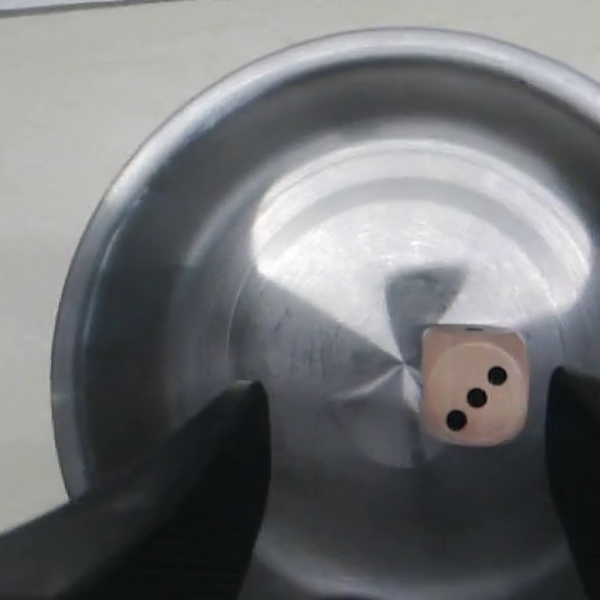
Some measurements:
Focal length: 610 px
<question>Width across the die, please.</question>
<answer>2.7cm.</answer>
